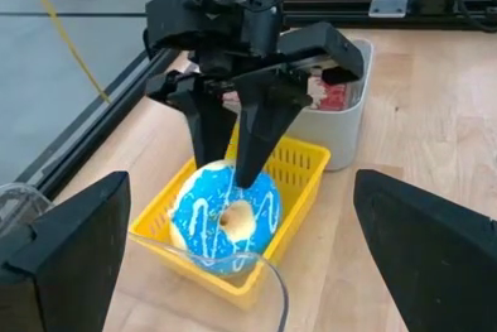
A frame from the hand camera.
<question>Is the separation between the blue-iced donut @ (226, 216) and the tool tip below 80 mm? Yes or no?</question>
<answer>No</answer>
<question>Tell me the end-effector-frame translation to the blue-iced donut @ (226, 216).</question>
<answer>5 mm to the right, 105 mm down, 140 mm forward</answer>
